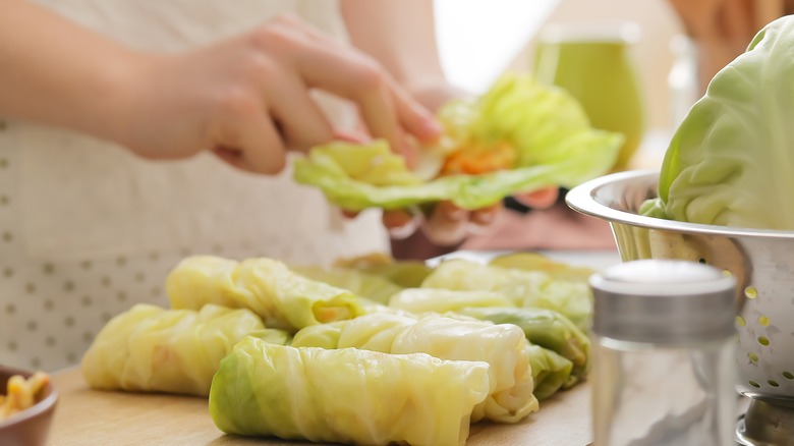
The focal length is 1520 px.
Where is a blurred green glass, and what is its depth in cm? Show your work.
Position in the image: (597, 76)
Edges: (560, 24), (640, 142)
Span in the image = sqrt((640 - 560)^2 + (142 - 24)^2) = 143 px
Actual span ≈ 10.0 cm
Depth = focal length * actual span / span in the image = 1520 * 10.0 / 143 = 106.3 cm
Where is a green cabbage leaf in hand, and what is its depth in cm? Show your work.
Position in the image: (471, 154)
Edges: (300, 181), (621, 135)
Span in the image = sqrt((621 - 300)^2 + (181 - 135)^2) = 324 px
Actual span ≈ 17.7 cm
Depth = focal length * actual span / span in the image = 1520 * 17.7 / 324 = 83.0 cm
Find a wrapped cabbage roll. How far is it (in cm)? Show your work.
Position in the image: (444, 346)
Edges: (297, 332), (531, 377)
Span in the image = sqrt((531 - 297)^2 + (377 - 332)^2) = 238 px
Actual span ≈ 9.2 cm
Depth = focal length * actual span / span in the image = 1520 * 9.2 / 238 = 58.8 cm
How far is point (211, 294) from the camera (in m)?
0.65
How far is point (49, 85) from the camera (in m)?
0.75
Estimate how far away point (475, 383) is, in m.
0.55
